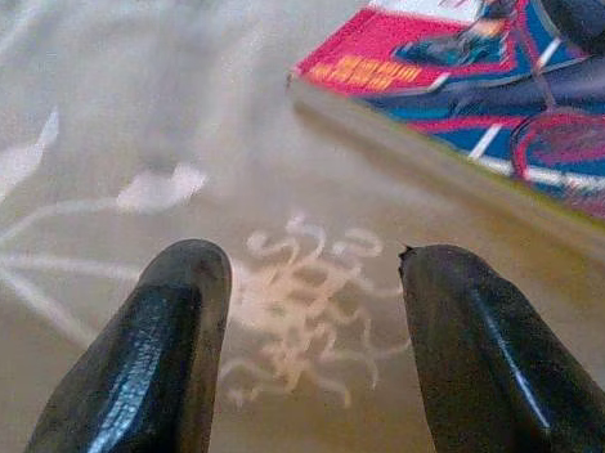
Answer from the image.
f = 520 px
Question: how far apart the book seen at column 560, row 95 and the point at column 397, row 191
Tell me briefly.
Answer: About 5.2 centimeters, straight-line.

Question: Estimate the camera's range to the point at column 287, row 160. Tell me briefly.
Answer: I'd say 15.0 centimeters.

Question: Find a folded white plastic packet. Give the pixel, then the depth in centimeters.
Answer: This photo doesn't show any folded white plastic packet.

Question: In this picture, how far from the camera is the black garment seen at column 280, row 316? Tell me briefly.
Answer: This photo doesn't show any black garment.

